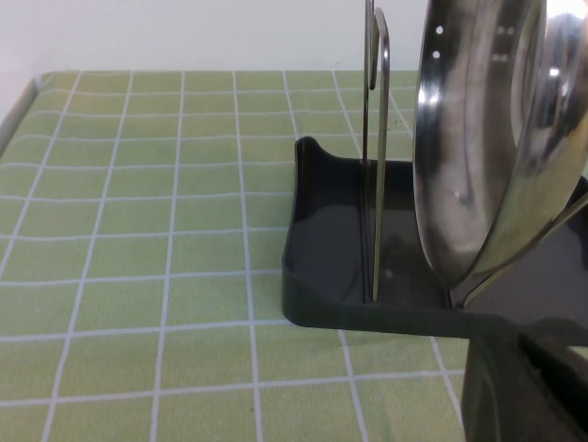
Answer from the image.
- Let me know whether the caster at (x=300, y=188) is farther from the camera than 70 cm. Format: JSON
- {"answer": null}
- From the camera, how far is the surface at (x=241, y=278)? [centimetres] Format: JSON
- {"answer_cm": 34.4}
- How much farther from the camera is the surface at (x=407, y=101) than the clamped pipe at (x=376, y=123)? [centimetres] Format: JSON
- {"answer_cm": null}
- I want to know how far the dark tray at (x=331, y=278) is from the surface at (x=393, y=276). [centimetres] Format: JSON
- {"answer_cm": 3.9}
